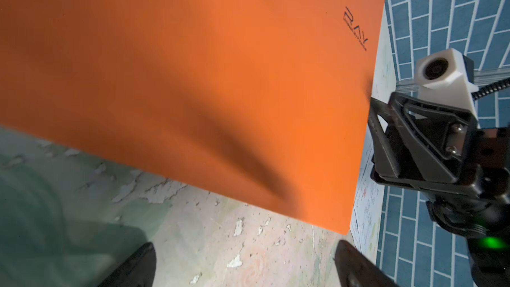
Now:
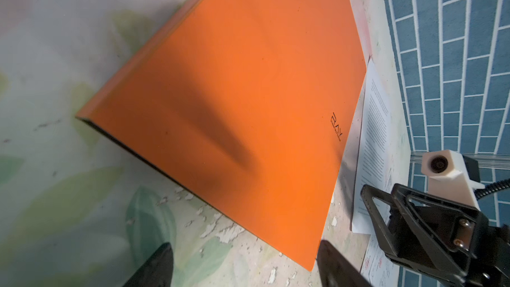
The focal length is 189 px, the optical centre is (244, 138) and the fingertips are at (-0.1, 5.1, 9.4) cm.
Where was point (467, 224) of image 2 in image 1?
[460, 128]
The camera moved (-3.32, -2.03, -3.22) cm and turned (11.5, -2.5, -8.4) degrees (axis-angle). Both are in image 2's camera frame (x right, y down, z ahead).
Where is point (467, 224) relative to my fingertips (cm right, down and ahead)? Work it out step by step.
Same point in image 1: (460, 128)
Lens distortion: small, but non-square pixels can throw off triangulation
Estimated depth ≈ 16.3 cm
Right of the camera ≈ 19.4 cm
Down from the camera ≈ 6.9 cm
From the fingertips = (right, down, depth) - fingertips = (19.4, 6.9, 16.3) - (-0.1, 5.1, 9.4) = (19.5, 1.8, 6.9) cm
Is that point where the fingertips would close? no
